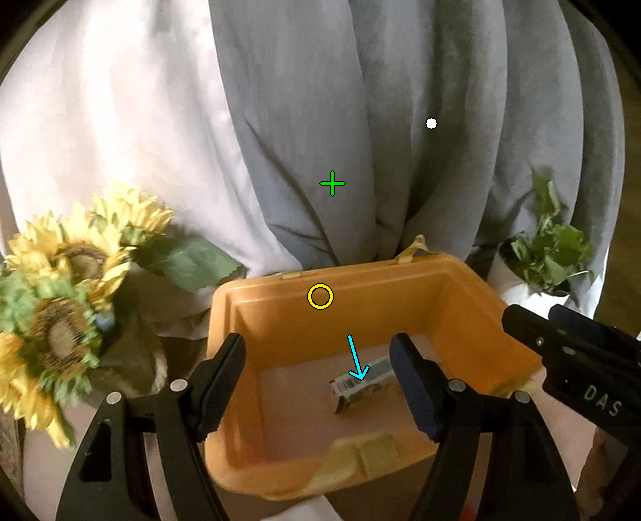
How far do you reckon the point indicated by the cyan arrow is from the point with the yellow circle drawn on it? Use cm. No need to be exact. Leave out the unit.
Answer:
10
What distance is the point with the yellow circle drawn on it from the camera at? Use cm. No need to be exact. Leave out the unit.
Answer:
26
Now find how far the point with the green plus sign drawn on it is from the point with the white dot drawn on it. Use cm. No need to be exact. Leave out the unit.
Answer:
18
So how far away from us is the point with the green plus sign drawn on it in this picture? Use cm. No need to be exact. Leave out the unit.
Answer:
25
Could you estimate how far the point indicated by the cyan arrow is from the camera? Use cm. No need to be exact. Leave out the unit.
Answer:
23
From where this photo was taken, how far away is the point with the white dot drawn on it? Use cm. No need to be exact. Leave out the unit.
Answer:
26
